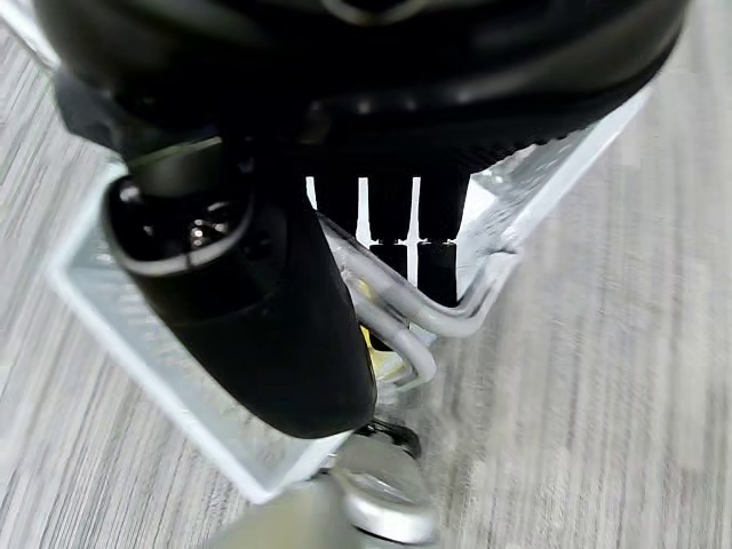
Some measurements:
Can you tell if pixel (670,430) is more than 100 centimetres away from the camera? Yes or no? No
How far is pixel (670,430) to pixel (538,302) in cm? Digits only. 27.6
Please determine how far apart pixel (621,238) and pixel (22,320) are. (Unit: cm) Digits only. 115.5
